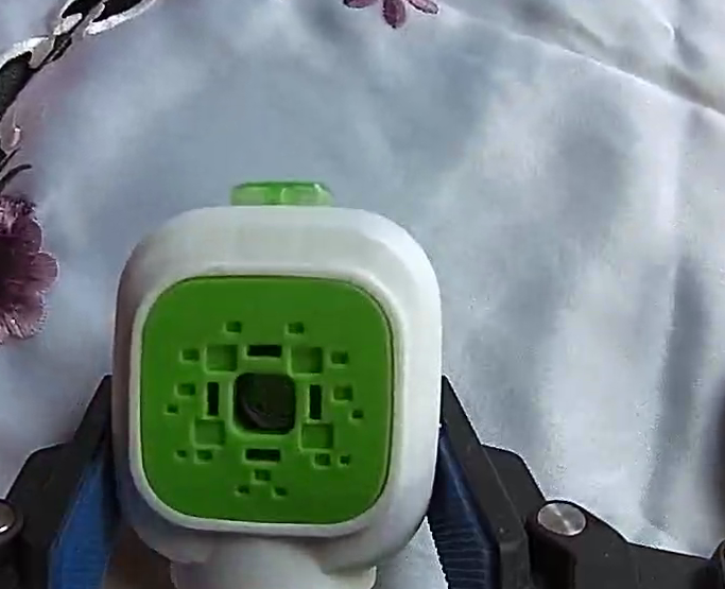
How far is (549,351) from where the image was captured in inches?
5.35

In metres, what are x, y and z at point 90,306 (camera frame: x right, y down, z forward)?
(-0.058, 0.003, 0.133)

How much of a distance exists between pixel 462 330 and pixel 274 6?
0.333ft

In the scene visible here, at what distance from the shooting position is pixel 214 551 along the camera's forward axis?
3.45 inches

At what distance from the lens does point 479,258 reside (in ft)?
0.468

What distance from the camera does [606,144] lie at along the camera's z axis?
15.6cm

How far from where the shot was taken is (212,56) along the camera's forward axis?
15.8 cm

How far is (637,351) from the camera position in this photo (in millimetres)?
136

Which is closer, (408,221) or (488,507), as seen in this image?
(488,507)

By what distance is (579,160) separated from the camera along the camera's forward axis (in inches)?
6.03

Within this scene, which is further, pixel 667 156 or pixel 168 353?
pixel 667 156

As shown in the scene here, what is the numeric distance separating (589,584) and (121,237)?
0.384 ft

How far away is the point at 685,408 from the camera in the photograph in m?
0.132

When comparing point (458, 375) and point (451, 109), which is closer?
point (458, 375)

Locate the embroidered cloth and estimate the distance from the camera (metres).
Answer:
(544, 115), 0.158 metres

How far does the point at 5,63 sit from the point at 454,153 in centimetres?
13.5

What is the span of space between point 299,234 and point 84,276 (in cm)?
6.9

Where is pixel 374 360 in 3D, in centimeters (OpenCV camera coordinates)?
(0.2, 0.9, 8.8)
